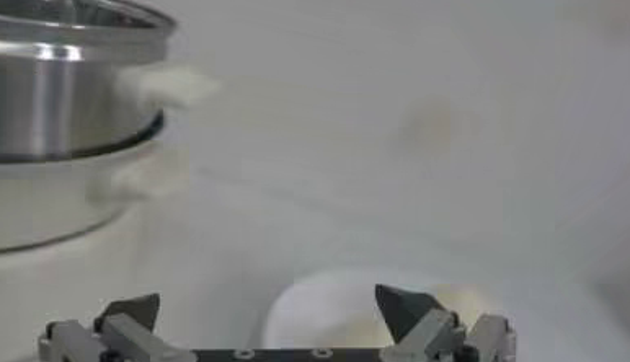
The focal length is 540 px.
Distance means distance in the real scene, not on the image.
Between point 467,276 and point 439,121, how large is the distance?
0.652 feet

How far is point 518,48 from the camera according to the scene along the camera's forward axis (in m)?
0.62

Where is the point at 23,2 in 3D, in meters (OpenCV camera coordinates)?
(-0.249, -0.153, 0.428)

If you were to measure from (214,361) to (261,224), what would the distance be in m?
0.53

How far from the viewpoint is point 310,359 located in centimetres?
16.4

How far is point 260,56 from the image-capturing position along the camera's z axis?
64.0 cm

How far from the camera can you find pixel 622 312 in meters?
0.70

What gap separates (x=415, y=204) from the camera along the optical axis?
676mm

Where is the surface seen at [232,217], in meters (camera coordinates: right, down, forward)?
(-0.109, 0.048, 0.693)

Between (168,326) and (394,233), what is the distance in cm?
33.3

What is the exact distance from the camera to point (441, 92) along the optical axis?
0.64m

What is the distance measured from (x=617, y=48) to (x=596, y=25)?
0.112 ft

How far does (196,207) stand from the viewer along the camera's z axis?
0.68 meters

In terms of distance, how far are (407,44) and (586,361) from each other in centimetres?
41.5

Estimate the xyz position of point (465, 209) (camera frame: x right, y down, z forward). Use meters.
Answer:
(0.178, 0.034, 0.674)

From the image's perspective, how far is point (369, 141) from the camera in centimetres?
65.8

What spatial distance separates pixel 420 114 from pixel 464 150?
2.63 inches

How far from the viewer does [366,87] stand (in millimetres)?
642

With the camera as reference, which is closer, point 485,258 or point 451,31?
point 451,31

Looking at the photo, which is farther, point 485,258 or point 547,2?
point 485,258
